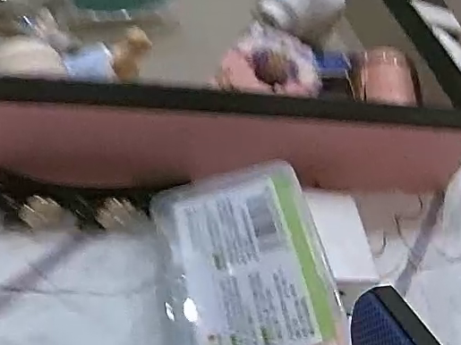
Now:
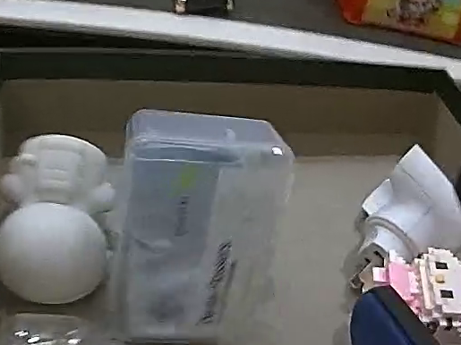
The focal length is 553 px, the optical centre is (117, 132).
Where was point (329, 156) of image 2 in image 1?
out of view
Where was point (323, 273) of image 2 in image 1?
[221, 33]
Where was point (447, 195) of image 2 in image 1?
out of view
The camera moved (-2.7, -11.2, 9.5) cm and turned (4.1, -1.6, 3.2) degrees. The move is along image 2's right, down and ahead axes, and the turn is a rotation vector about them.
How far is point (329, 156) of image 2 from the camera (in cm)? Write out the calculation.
In image 1: out of view, so can't triangulate
Estimated depth ≈ 31.6 cm
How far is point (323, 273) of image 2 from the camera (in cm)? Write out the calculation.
In image 1: (221, 33)
Lens distortion: too large to triangulate
Estimated depth ≈ 25.2 cm
